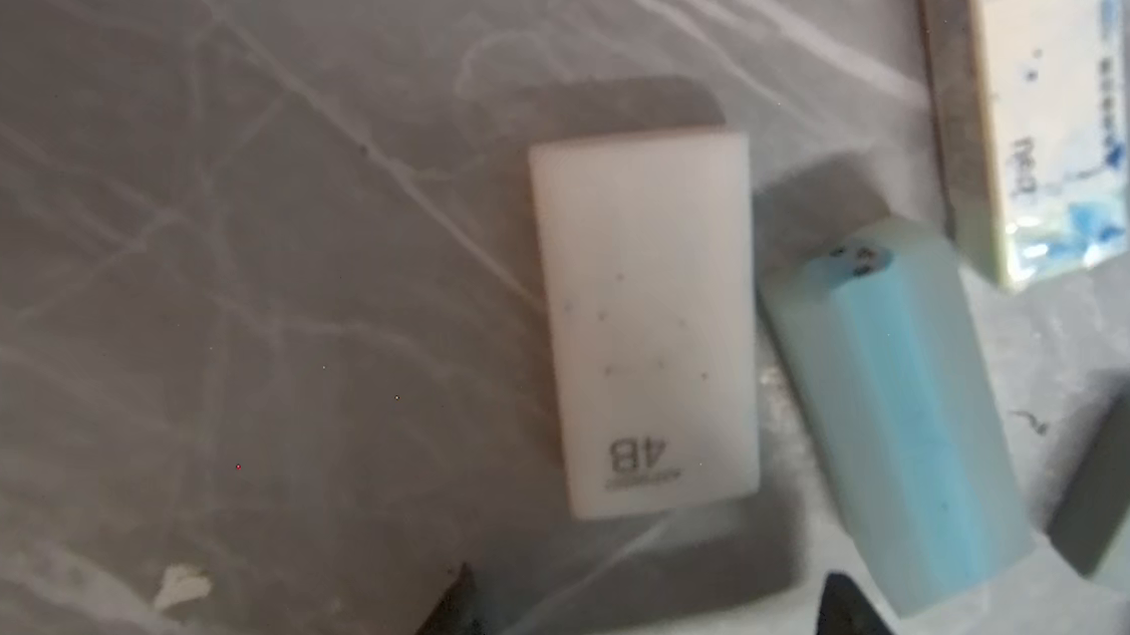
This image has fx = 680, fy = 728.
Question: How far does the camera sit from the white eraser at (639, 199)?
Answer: 75 millimetres

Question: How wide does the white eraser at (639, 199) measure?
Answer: 24 millimetres

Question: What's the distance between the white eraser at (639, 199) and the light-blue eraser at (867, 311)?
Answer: 29 millimetres

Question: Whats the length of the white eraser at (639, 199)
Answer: 44 millimetres

